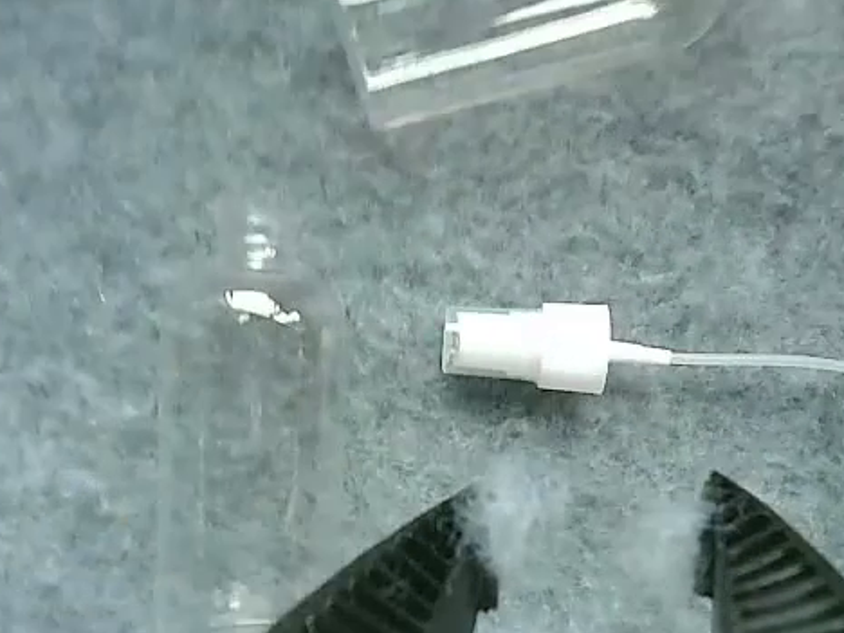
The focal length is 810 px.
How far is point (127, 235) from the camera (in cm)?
20.7
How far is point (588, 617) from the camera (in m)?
0.22
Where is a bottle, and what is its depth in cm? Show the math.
Position in the image: (251, 455)
Endpoints: (158, 444), (340, 447)
Apparent size = √((340 - 158)² + (447 - 444)²) = 182 px
Physical size ≈ 4.6 cm
Depth = focal length × physical size / apparent size = 810 × 4.6 / 182 = 20.5 cm
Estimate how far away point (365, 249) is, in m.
0.21
